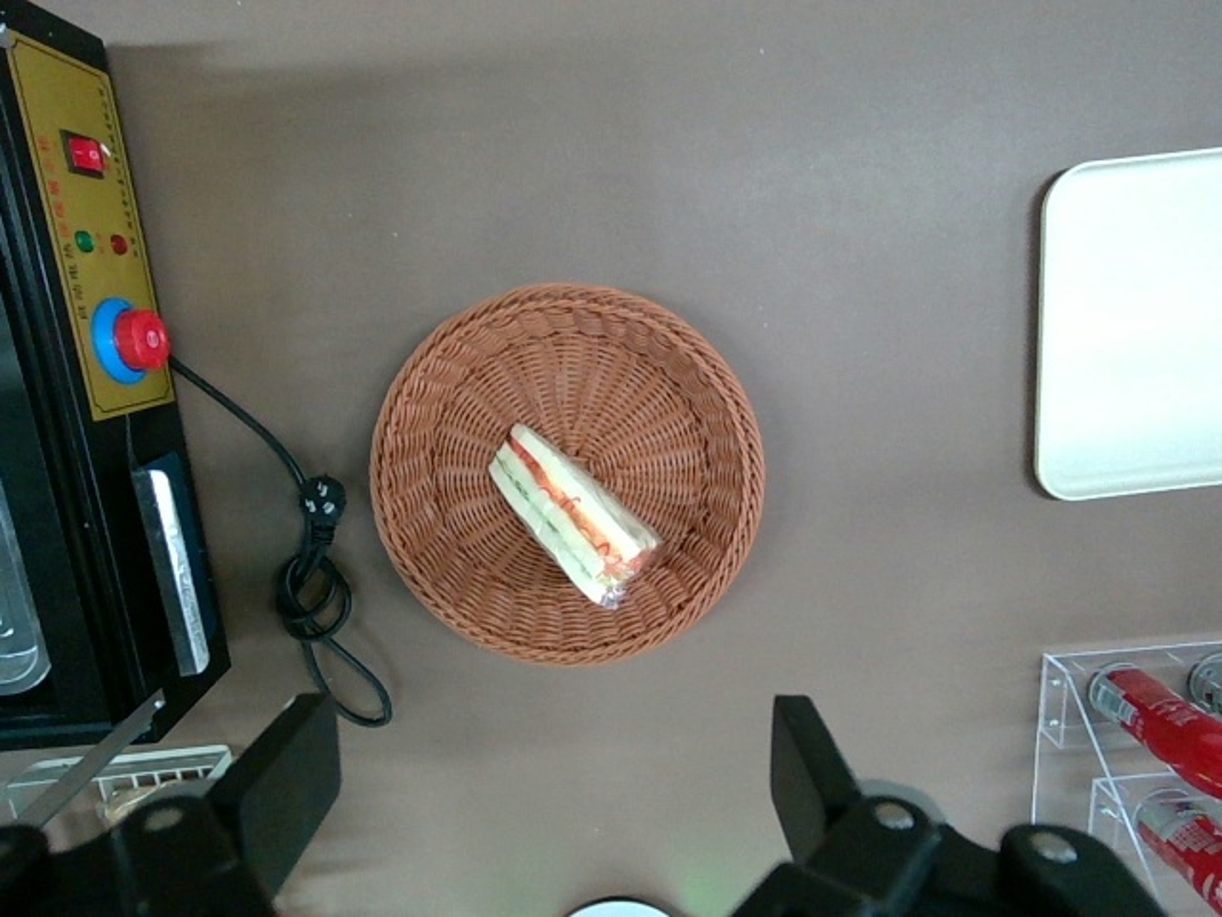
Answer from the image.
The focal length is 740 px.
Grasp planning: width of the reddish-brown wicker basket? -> I'd estimate 289mm.
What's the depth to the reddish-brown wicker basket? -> Close to 569mm.
